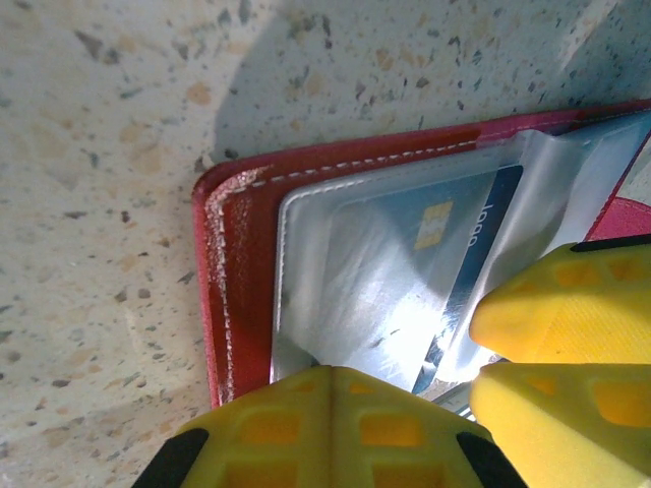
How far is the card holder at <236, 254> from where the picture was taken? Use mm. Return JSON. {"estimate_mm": 62}
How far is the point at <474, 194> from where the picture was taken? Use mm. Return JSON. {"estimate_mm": 89}
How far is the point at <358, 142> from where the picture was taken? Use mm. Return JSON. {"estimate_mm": 67}
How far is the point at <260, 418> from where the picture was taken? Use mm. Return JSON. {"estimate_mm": 70}
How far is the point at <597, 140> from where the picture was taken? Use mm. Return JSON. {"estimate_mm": 105}
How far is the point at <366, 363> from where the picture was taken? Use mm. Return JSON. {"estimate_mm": 104}
